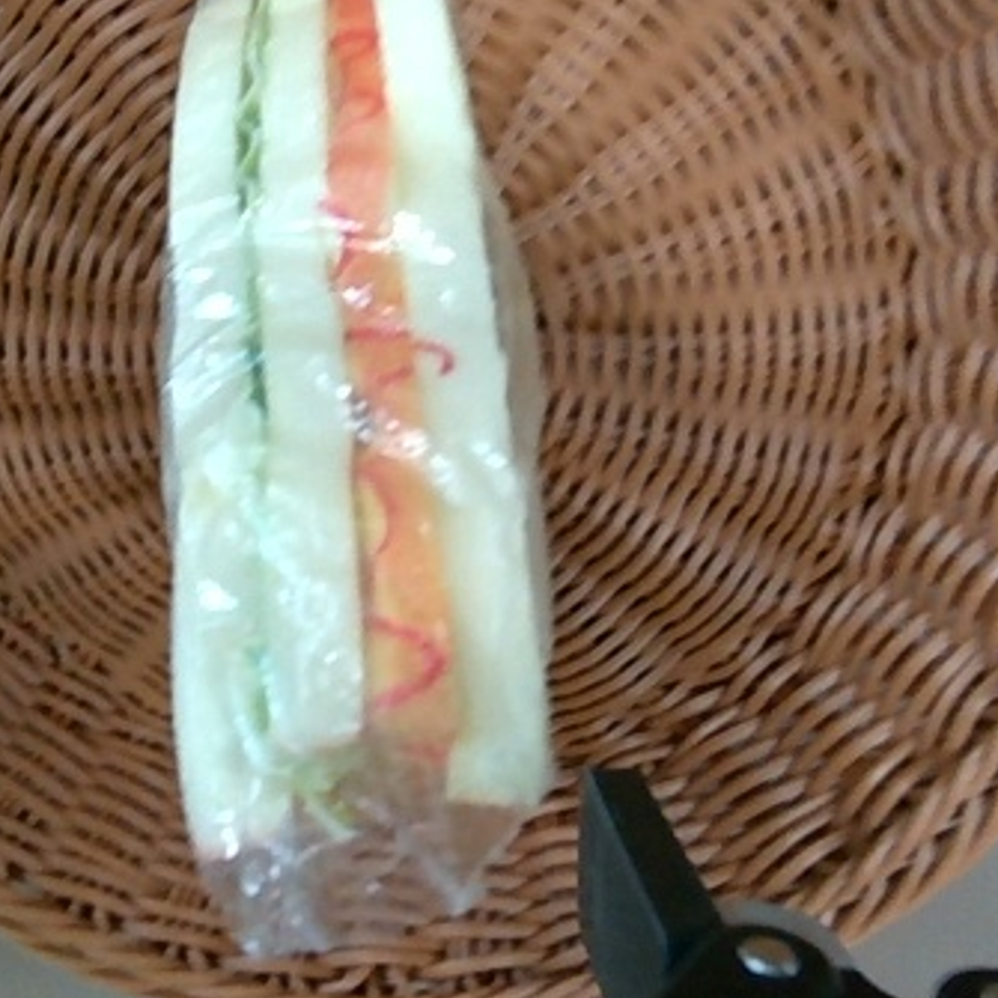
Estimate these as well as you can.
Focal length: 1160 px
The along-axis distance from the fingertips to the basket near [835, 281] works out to 8 centimetres.
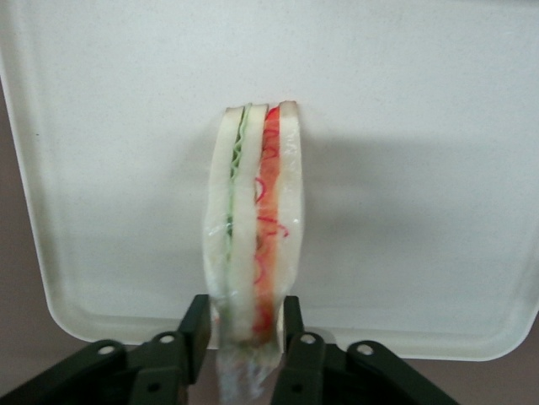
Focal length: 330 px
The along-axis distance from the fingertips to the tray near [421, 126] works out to 6 centimetres.
